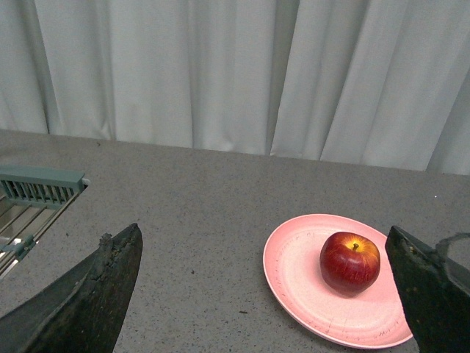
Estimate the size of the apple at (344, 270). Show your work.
Physical size ≈ 8.2 cm
Edge pixels: (335, 290), (362, 236)
Apparent size = sqrt((362 - 335)^2 + (290 - 236)^2) = 60 px
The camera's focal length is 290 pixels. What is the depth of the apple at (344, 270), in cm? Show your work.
Distance = focal length * physical size / apparent size = 290 * 8.2 / 60 = 39.6 cm
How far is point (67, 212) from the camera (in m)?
0.530
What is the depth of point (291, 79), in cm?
63.0
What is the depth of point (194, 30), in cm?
61.7
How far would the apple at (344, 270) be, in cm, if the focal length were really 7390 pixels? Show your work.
Distance = focal length * physical size / apparent size = 7390 * 8.2 / 60 = 1010.0 cm
